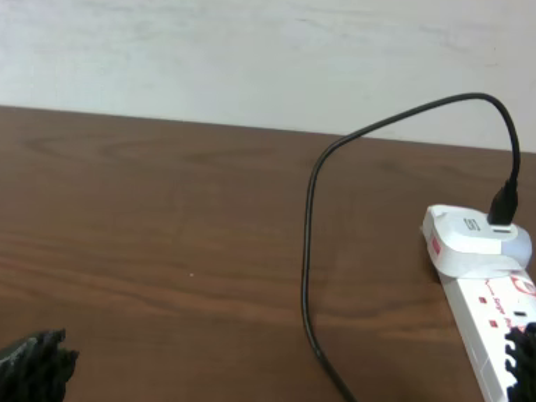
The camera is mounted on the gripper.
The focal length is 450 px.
Moving forward 300 mm along where it's aimed, does the hand stay short of the white adapter at (x=480, y=251)?
Answer: No.
Does the white adapter at (x=480, y=251) lie on the left-hand or right-hand side of the gripper?
Answer: To line up with the white adapter at (x=480, y=251), the gripper must shift right.
how much to nudge the hand left or right for the black plug at (x=504, y=203)
A rough figure will do.
Answer: Taken left-right from the claw, the black plug at (x=504, y=203) is located 167 mm right.
Estimate how much forward motion is left before the fingertips come level with the black plug at (x=504, y=203). A rough figure will do.
Answer: Looking down the gripper's axis, the fingertips are behind the black plug at (x=504, y=203) by 237 mm.
